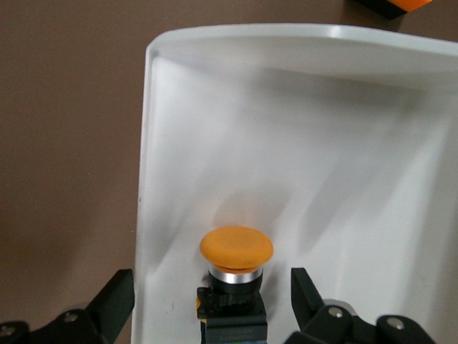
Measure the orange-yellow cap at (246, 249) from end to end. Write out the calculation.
Real span ≈ 4.0 cm
Opposite edges: (200, 249), (273, 249)
Span in the image = 273 − 200 = 73 px
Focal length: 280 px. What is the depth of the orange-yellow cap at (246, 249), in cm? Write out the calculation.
Depth = focal length × real span ÷ span in the image = 280 × 4.0 ÷ 73 = 15.3 cm
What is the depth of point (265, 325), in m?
0.148
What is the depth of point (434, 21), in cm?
37.3
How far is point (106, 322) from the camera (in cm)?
11.7
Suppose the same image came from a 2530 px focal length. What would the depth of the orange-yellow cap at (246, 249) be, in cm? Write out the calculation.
Depth = focal length × real span ÷ span in the image = 2530 × 4.0 ÷ 73 = 138.6 cm
